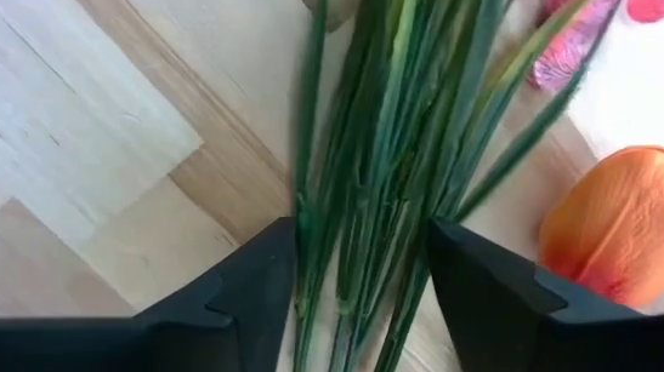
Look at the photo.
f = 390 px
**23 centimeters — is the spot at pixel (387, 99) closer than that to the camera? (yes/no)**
yes

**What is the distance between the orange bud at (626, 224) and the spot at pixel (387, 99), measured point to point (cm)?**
7 centimeters

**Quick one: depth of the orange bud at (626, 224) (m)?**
0.10 meters

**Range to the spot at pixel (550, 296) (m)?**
0.06 meters

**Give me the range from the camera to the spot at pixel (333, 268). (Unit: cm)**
11 centimeters

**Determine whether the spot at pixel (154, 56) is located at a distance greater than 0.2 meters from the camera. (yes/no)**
no

